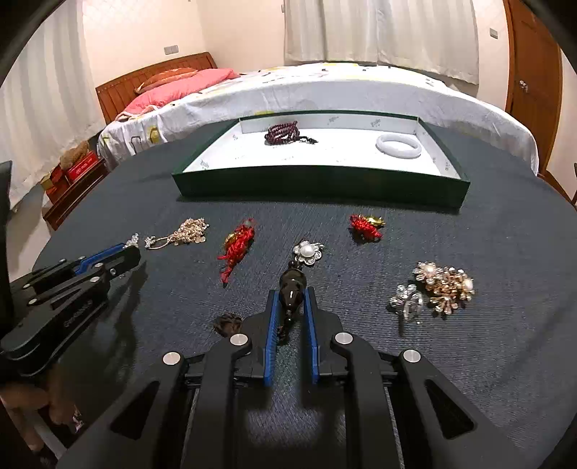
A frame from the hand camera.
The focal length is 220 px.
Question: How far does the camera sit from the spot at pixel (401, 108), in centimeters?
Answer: Approximately 42.6 centimetres.

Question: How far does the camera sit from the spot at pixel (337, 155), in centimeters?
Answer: Approximately 27.2 centimetres.

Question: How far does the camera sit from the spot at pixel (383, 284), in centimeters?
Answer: Approximately 14.2 centimetres.

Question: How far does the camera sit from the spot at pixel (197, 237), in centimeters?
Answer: Approximately 20.0 centimetres.

